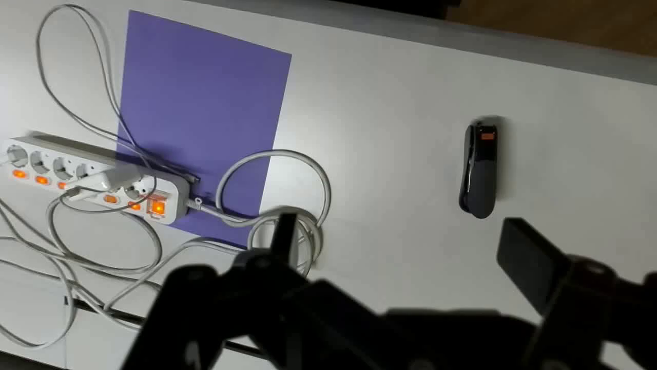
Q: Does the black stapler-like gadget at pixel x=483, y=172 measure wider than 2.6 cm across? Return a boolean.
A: True
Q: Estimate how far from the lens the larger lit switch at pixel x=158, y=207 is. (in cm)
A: Roughly 60.4 cm.
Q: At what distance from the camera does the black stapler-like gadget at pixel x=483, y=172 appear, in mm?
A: Roughly 503 mm.
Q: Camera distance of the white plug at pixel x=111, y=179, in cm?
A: Roughly 52.5 cm.
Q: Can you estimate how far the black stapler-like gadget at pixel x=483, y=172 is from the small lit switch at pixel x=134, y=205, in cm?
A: Roughly 53.7 cm.
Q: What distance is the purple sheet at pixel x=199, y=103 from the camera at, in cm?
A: Roughly 58.9 cm.
